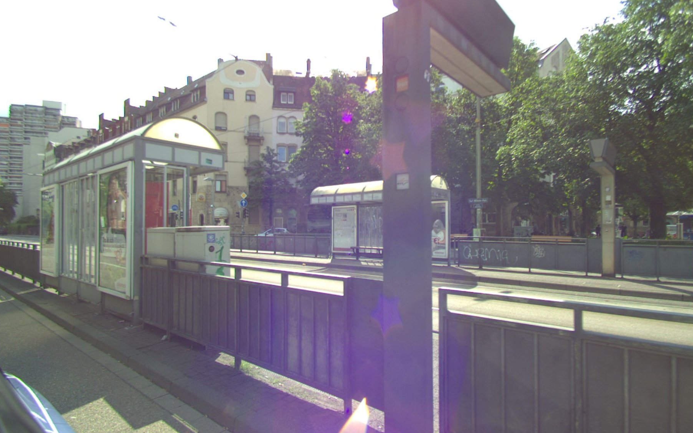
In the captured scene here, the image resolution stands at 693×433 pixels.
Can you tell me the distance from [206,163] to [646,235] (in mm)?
62137

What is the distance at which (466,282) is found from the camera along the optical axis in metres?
9.96

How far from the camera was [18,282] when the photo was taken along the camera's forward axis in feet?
31.4

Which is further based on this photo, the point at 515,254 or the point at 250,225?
the point at 250,225

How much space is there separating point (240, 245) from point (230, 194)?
24418 mm

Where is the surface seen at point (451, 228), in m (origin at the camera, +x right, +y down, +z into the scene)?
(3.46, 0.38, 12.61)

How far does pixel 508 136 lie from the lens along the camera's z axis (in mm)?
23092

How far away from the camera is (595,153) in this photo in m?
17.0

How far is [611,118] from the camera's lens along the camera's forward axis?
18.6m

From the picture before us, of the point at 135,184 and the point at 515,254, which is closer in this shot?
the point at 135,184

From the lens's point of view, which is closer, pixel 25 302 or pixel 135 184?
pixel 135 184

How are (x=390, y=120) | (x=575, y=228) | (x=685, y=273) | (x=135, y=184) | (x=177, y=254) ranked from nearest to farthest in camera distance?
(x=390, y=120) < (x=177, y=254) < (x=135, y=184) < (x=685, y=273) < (x=575, y=228)

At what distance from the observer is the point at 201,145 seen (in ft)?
19.5

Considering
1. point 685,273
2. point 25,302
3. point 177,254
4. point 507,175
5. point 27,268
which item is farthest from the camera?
point 507,175

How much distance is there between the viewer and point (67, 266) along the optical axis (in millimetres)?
7155

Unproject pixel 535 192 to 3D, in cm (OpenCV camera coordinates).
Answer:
(1252, -151, 2546)

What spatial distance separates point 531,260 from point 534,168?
15.4 metres

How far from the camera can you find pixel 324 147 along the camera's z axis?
27.8 m

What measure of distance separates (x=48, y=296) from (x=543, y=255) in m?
11.9

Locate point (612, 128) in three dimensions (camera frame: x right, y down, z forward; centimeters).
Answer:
(1174, -377, 1693)

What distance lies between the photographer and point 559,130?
1837 cm

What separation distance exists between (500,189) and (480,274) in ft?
54.1

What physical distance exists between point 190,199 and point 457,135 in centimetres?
1959
